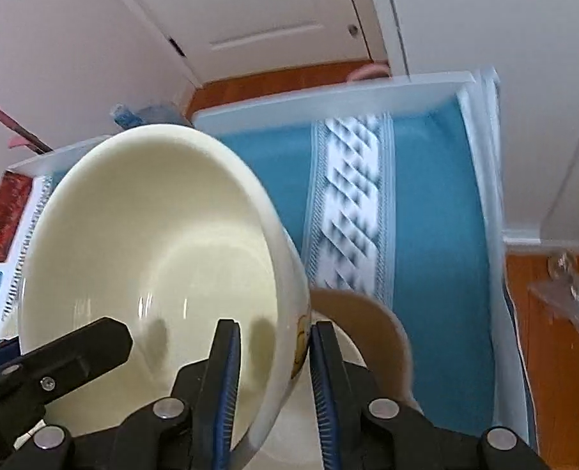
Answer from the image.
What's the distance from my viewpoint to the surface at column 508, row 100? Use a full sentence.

The image puts the surface at column 508, row 100 at a depth of 19.3 in.

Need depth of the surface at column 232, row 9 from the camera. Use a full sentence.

Relative to the camera, the surface at column 232, row 9 sits at a depth of 50.9 in.

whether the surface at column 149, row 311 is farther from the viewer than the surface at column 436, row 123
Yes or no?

no

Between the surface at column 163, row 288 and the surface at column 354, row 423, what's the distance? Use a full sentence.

The 3D distance between the surface at column 163, row 288 and the surface at column 354, row 423 comes to 4.2 in.

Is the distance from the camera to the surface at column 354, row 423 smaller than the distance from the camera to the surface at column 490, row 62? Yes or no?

yes

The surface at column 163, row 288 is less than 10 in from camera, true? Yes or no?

yes

